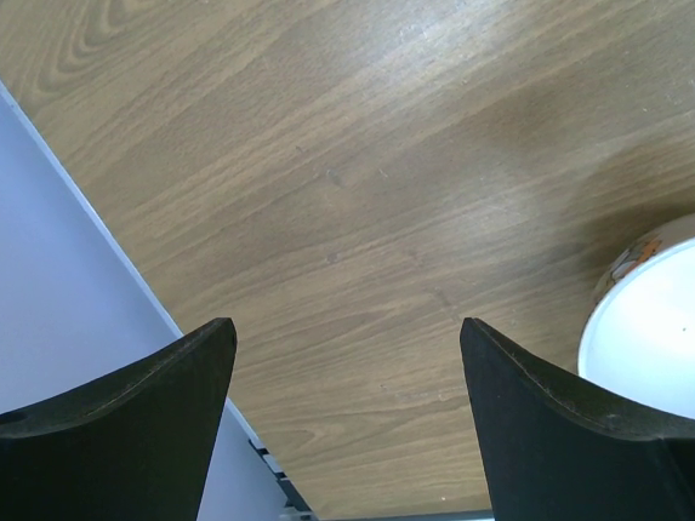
| the spot at (336, 19) z distance from camera | 22 centimetres |
| distance the spot at (64, 224) to the spot at (517, 170) | 31 centimetres |
| front-most of the spot at (374, 6), the spot at (222, 50) | the spot at (374, 6) |
